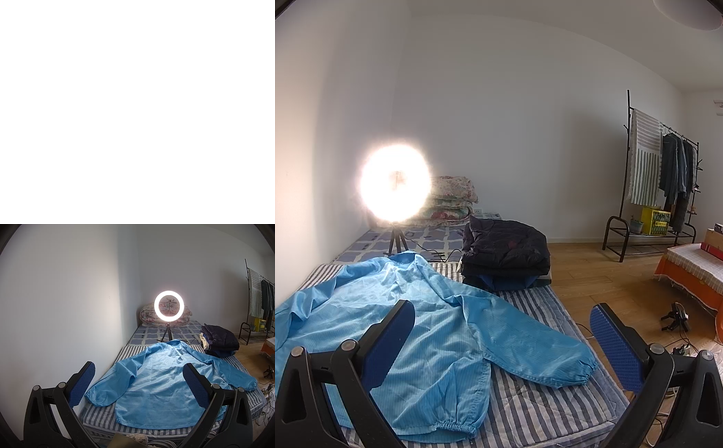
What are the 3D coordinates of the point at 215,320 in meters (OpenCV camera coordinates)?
(1.585, -0.261, 1.728)

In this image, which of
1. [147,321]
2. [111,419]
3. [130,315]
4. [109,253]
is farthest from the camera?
[147,321]

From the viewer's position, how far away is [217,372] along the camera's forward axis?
0.510 meters

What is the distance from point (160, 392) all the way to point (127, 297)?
93.5 centimetres

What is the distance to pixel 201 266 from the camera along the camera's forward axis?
1461 millimetres

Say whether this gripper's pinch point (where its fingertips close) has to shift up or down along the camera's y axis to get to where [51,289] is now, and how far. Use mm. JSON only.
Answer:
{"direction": "up", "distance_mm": 170}

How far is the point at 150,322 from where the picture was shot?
154.8 centimetres

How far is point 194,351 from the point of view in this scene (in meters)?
0.757

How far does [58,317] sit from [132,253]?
1379 mm

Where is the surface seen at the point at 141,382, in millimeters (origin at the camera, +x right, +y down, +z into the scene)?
(18, 276, 549)

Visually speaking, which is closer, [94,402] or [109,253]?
[94,402]

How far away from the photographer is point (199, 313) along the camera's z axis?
1768mm

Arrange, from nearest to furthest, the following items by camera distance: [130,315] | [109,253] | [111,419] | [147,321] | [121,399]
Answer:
[111,419]
[121,399]
[109,253]
[130,315]
[147,321]

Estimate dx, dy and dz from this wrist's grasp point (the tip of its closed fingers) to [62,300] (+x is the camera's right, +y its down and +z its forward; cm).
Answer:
(-26.1, -14.6, 15.7)

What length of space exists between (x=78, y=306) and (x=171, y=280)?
1.771 metres

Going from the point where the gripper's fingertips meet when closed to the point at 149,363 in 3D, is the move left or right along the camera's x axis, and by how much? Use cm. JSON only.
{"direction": "right", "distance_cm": 8.2}

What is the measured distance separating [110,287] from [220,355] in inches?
38.34

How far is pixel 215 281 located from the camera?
1.484m

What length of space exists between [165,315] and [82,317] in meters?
0.726

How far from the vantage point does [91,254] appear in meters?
0.395

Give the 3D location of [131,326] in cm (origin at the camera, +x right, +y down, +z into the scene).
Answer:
(-8.0, -8.3, 125.0)

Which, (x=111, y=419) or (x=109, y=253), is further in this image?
(x=109, y=253)

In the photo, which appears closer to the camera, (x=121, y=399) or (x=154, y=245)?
(x=121, y=399)

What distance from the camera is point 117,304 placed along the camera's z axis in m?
0.824

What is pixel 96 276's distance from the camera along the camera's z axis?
0.481 metres

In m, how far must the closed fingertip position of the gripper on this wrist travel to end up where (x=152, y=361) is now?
0.620

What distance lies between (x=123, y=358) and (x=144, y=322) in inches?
34.12
